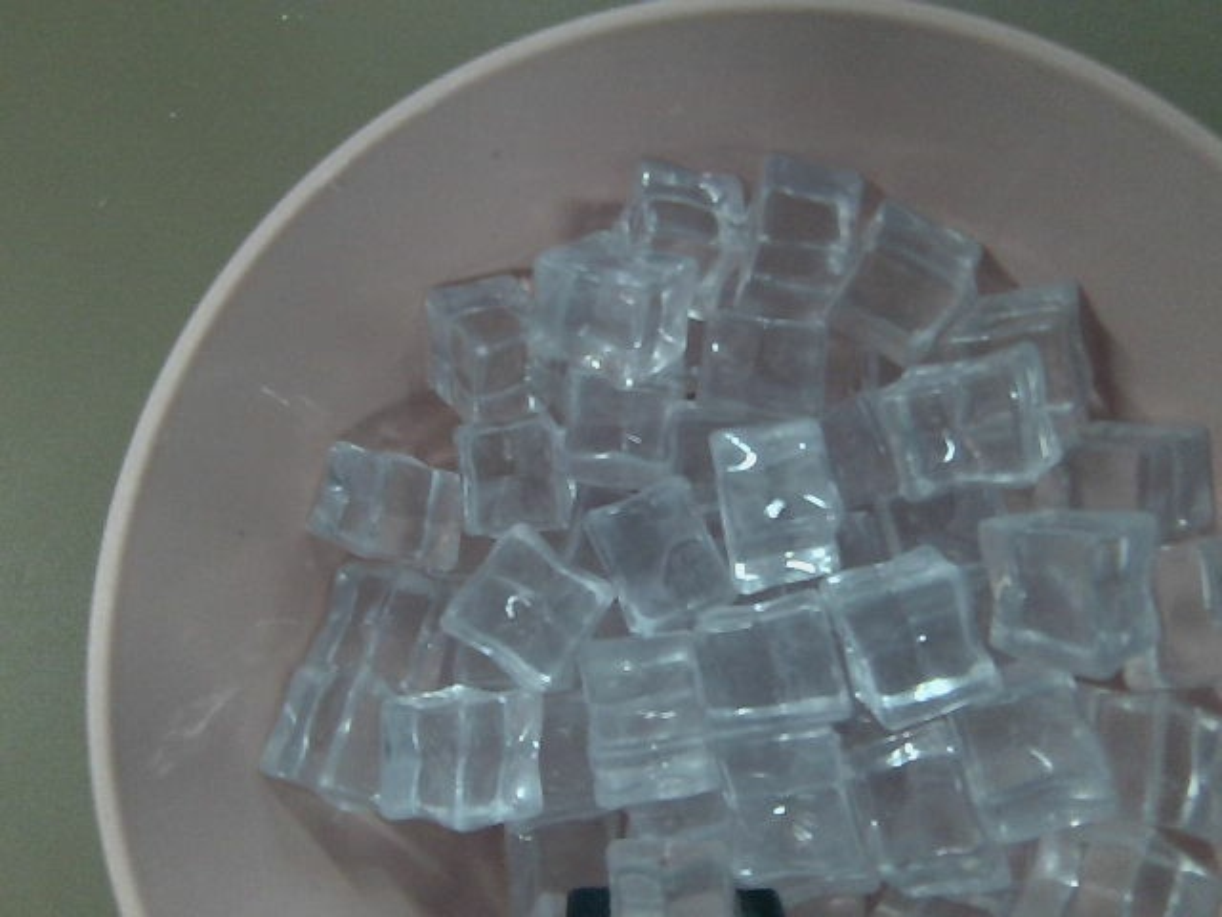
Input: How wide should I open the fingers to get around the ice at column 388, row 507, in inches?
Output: Approx. 1.1 inches
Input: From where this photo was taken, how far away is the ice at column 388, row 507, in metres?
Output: Approx. 0.171 metres
